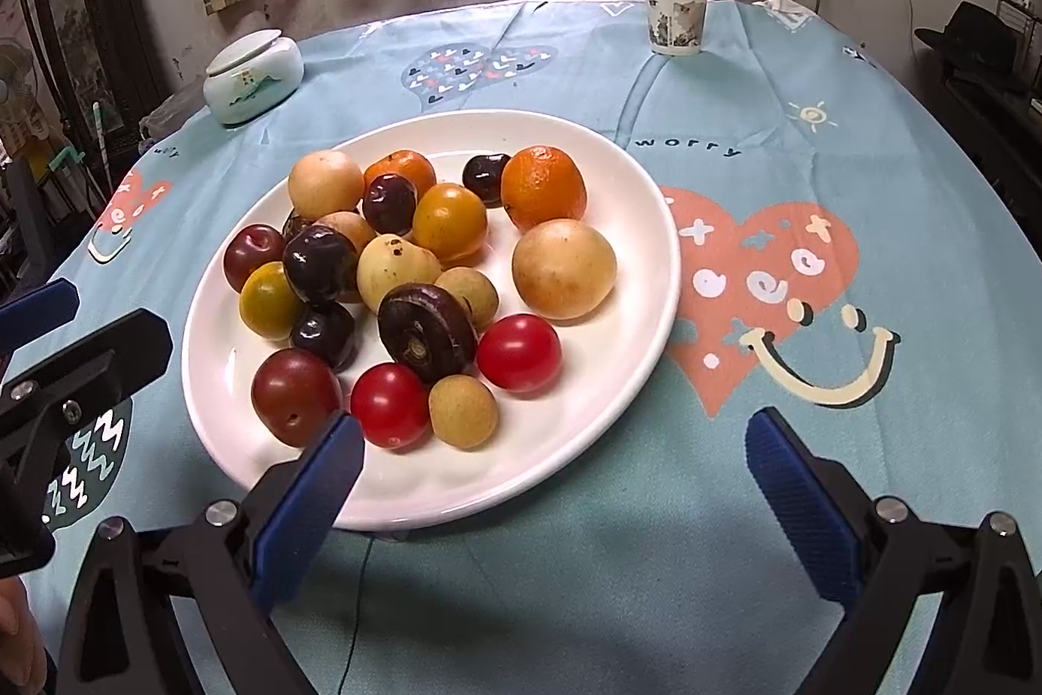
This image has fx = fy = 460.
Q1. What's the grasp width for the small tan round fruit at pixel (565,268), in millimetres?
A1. Probably around 44 mm.

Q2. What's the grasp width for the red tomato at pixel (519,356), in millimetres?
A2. Probably around 32 mm.

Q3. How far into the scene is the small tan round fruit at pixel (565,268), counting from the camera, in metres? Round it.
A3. The camera is 0.19 m from the small tan round fruit at pixel (565,268).

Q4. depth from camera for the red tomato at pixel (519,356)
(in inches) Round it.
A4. About 7 in.

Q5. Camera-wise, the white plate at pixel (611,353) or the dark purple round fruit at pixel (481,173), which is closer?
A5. Closer: the white plate

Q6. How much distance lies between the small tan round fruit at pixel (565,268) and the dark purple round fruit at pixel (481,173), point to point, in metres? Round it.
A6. About 0.10 m apart.

